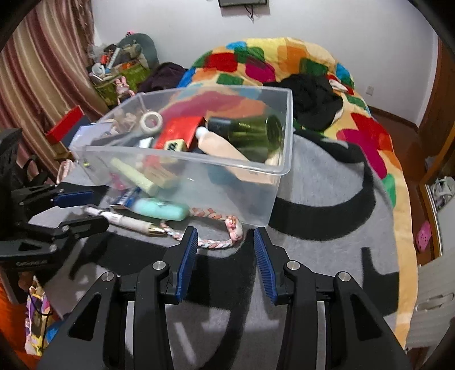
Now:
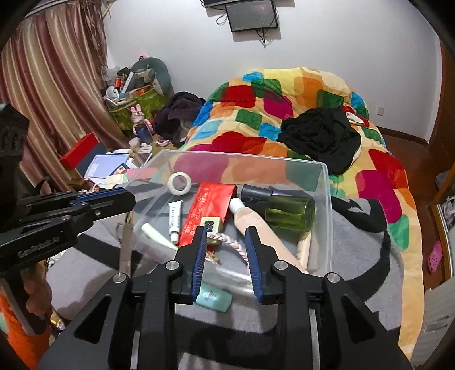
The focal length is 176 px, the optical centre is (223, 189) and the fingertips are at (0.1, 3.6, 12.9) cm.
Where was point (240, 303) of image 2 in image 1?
[202, 221]
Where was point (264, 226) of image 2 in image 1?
[226, 145]
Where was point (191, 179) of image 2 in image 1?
[162, 118]
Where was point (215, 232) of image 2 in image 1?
[177, 150]
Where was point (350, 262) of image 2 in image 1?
[326, 188]
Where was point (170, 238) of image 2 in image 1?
[136, 165]
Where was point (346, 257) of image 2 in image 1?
[322, 182]
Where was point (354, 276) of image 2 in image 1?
[334, 203]
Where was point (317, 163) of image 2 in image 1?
[283, 90]
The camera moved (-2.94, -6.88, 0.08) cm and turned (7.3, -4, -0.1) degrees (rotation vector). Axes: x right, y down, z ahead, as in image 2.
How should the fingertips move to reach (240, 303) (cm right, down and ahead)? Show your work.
In image 1: (202, 221)
Lens distortion: too large to triangulate
Depth by eye ≈ 15.6 cm
Right of the camera ≈ 1.8 cm
Down from the camera ≈ 12.0 cm
From the fingertips = (right, down, depth) - fingertips = (1.8, 12.0, 15.6) - (0.1, 3.6, 12.9) = (1.7, 8.4, 2.7) cm
Between the fingers? no
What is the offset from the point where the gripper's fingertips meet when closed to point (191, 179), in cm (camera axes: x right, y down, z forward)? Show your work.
In image 1: (162, 118)
Lens distortion: too large to triangulate
Depth by eye ≈ 30.1 cm
Right of the camera = (x - centre x) × depth / focal length = (191 - 223) × 30.1 / 176 = -5.5 cm
Down from the camera = (y - centre y) × depth / focal length = (179 - 189) × 30.1 / 176 = -1.7 cm
From the fingertips = (right, down, depth) - fingertips = (-5.5, -1.7, 30.1) - (0.1, 3.6, 12.9) = (-5.6, -5.3, 17.2) cm
Between the fingers? no
